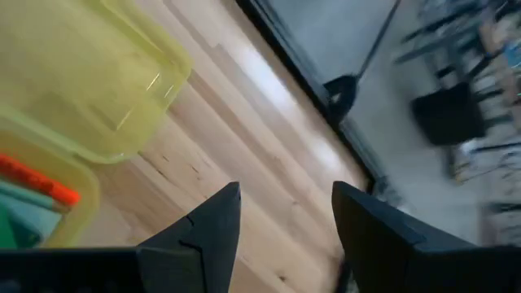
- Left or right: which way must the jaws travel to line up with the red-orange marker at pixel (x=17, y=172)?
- Looks like left.
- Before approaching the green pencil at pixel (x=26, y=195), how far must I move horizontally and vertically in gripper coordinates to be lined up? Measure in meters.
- The alignment correction needed for the green pencil at pixel (x=26, y=195) in the gripper's own frame is 0.169 meters to the left and 0.035 meters down.
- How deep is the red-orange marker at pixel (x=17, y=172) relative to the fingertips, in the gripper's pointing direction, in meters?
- Close to 0.060 meters.
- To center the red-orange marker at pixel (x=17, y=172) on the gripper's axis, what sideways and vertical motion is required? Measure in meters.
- The gripper should go 0.176 meters to the left and 0.021 meters down.
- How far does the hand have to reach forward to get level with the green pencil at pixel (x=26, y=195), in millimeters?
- Roughly 54 millimeters.
